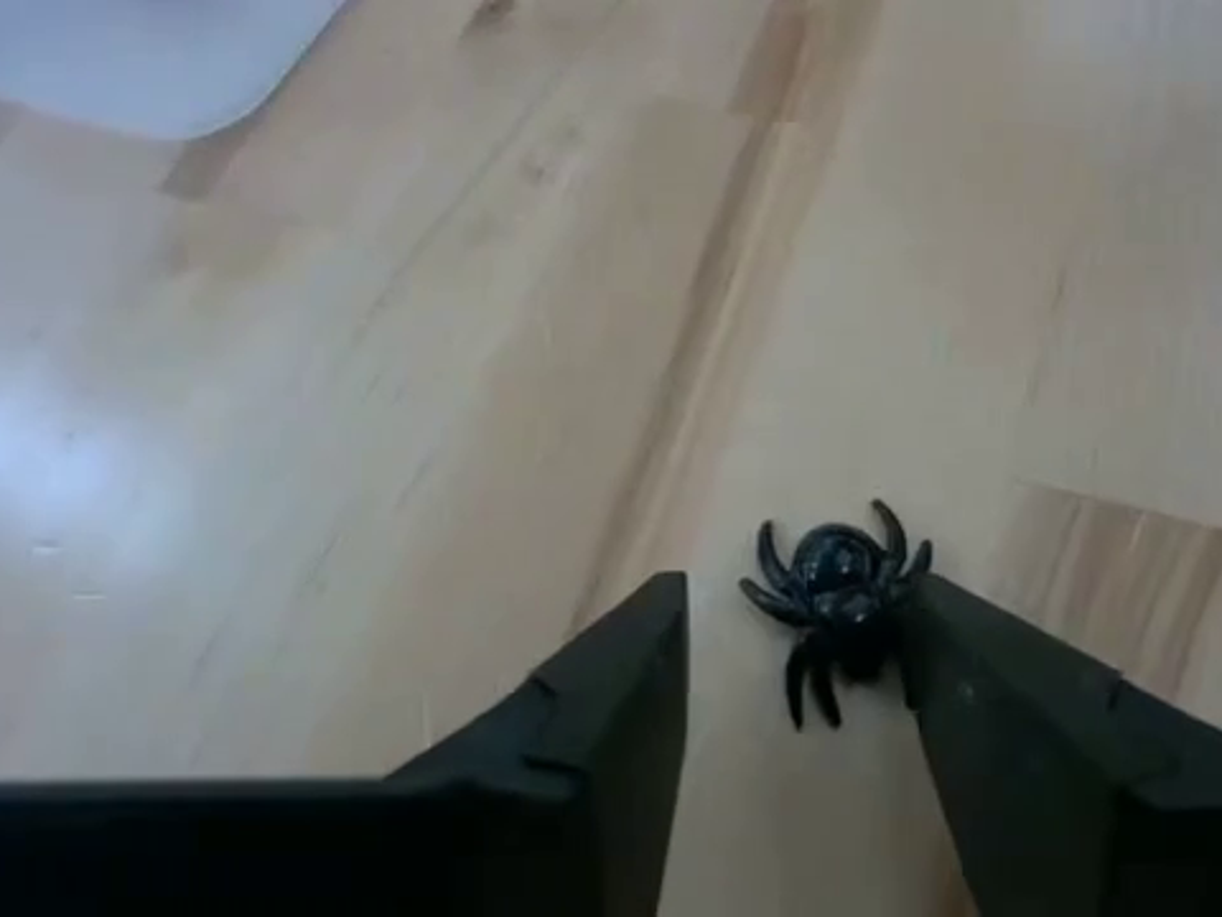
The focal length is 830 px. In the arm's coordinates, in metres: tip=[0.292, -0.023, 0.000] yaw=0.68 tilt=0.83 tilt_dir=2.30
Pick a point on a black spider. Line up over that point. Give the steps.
Black spider: pixel (833, 592)
Going straight down, the gripper lands at: (800, 626)
Error right in the picture ≈ 0.004 m
Error up in the picture ≈ 0.005 m
Picture right, in the arm's axes = (cos(yaw), sin(yaw)) = (cos(0.68), sin(0.68)) = (0.778, 0.629)
Picture up, in the arm's axes = (-sin(yaw), cos(yaw)) = (-0.629, 0.778)
Move = error right × picture right + error up × picture up = 0.004 × (0.778, 0.629) + 0.005 × (-0.629, 0.778) = (0.000, 0.006) m
Goal = tip + move = (0.292, -0.023) + (0.000, 0.006) = (0.292, -0.017) m
Length of the move = √(0.000² + 0.006²) = 0.006 m
Lined up before the move (within 0.02 m)? 0.006 < 0.02, so yes
